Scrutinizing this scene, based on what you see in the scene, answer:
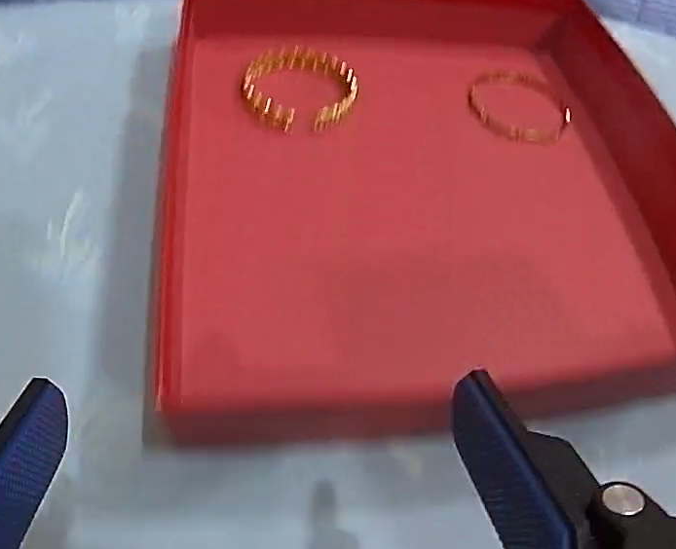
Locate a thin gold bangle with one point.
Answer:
(518, 107)

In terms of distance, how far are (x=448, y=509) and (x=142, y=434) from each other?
10.9 cm

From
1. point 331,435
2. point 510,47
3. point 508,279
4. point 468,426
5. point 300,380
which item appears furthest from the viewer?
point 510,47

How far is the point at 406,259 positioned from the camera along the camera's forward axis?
0.252m

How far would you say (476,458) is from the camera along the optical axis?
0.350ft

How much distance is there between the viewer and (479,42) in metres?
0.345

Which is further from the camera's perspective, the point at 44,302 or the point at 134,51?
the point at 134,51

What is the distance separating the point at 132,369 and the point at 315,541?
90 mm

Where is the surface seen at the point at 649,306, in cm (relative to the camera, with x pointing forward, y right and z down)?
(25.6, 14.7, 1.8)

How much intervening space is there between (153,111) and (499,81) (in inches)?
7.81

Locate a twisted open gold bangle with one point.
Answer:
(301, 90)

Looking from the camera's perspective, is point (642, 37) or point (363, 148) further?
point (642, 37)

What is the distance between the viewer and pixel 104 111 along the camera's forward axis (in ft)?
0.912

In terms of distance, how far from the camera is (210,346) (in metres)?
0.216

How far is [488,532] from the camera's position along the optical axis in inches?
7.65

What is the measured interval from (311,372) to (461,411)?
0.349 feet

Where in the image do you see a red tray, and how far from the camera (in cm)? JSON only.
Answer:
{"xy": [433, 315], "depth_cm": 23.9}

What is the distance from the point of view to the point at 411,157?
28.6cm

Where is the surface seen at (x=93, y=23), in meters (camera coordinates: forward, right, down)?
(0.320, -0.147, -0.152)

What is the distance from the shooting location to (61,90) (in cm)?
28.2
